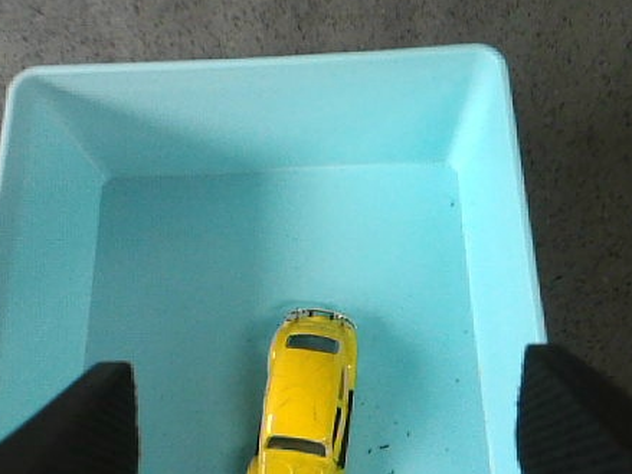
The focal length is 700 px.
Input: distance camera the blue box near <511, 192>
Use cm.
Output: 32.0 cm
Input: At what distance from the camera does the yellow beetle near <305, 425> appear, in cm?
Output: 34.3 cm
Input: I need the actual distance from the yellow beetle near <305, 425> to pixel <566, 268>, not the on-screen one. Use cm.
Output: 18.3 cm
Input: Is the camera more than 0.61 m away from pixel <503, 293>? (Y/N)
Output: N
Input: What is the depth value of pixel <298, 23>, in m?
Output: 0.481 m
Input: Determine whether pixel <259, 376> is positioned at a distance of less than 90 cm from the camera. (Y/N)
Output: Y
